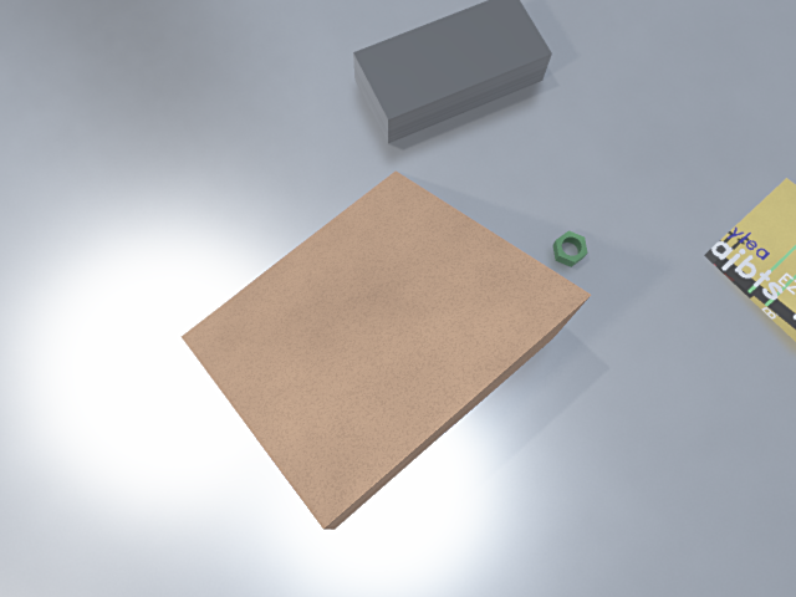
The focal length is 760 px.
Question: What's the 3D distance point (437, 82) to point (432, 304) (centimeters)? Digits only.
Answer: 10.9

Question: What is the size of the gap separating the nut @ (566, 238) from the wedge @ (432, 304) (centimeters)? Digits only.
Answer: 2.5

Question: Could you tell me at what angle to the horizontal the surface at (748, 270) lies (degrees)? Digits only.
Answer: 8

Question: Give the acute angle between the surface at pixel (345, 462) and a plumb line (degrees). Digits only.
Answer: 59

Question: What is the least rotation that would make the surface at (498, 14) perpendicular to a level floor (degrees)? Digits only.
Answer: 90

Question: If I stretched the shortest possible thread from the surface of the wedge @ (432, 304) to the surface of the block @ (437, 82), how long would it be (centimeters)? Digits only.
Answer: 1.4

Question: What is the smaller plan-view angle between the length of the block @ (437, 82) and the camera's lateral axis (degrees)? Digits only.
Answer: 25

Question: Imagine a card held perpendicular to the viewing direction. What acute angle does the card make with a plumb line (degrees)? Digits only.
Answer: 73

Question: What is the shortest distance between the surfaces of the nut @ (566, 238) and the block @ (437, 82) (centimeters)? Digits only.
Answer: 7.4

